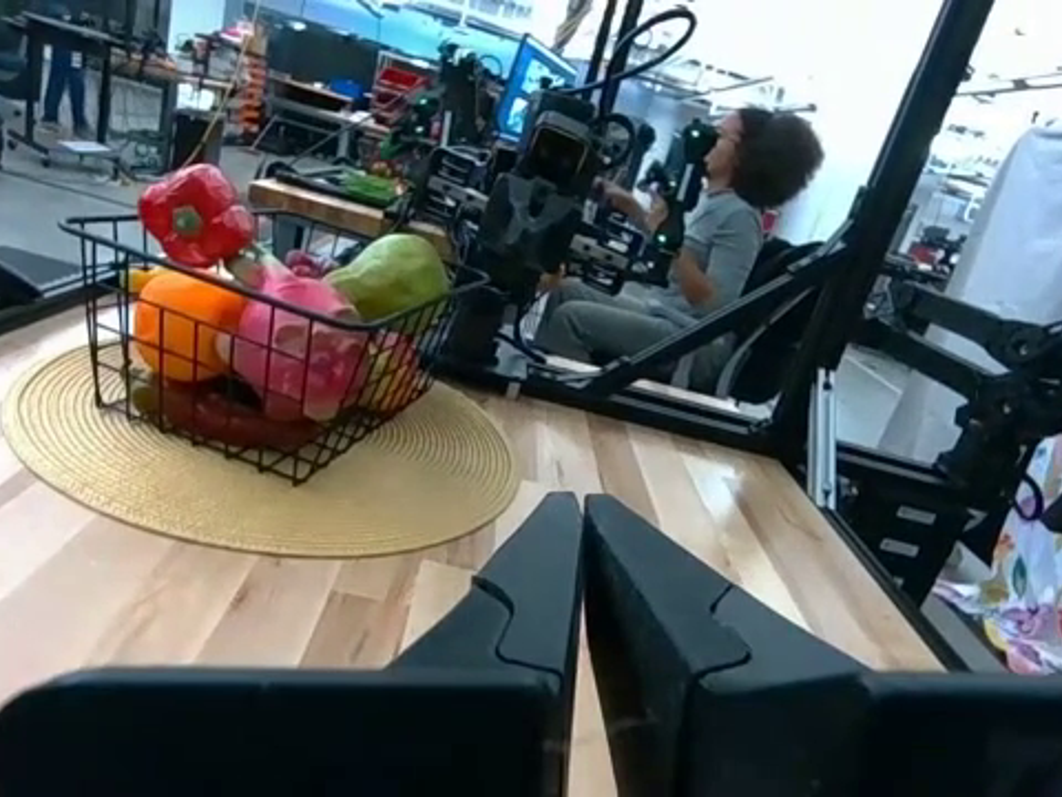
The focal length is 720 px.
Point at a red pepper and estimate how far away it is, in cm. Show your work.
Pixel: (195, 218)
Edge pixels: (168, 176), (222, 257)
Size in pixels = sqrt((222 - 168)^2 + (257 - 176)^2) = 97 px
True size: about 6.4 cm
Distance = focal length * true size / size in pixels = 720 * 6.4 / 97 = 47.5 cm
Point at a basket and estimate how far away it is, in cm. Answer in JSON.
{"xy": [288, 421], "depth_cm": 48.9}
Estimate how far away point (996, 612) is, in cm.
243.4
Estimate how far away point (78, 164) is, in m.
4.786
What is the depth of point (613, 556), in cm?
8.4
